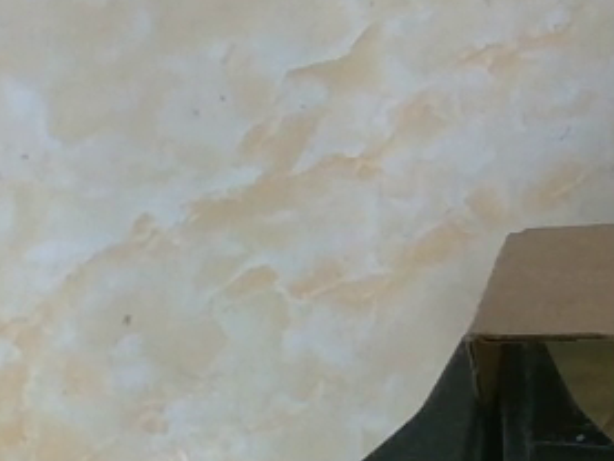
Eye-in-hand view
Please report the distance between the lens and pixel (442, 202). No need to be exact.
25 centimeters from the camera.

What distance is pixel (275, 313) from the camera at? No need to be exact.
The camera is 26 centimeters from pixel (275, 313).

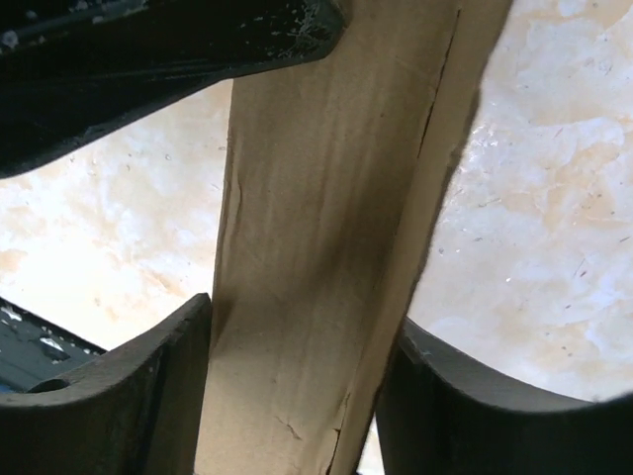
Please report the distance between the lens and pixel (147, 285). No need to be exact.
24 centimeters from the camera.

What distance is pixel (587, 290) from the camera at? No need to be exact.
The camera is 21 centimeters from pixel (587, 290).

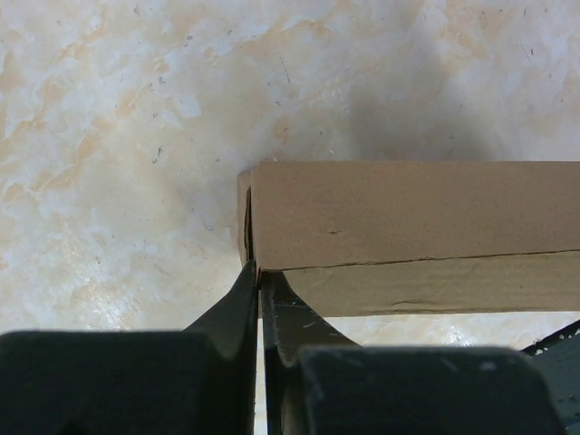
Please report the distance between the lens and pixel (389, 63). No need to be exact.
23 centimeters from the camera.

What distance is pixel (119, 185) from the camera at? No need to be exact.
The camera is 22 centimeters from pixel (119, 185).

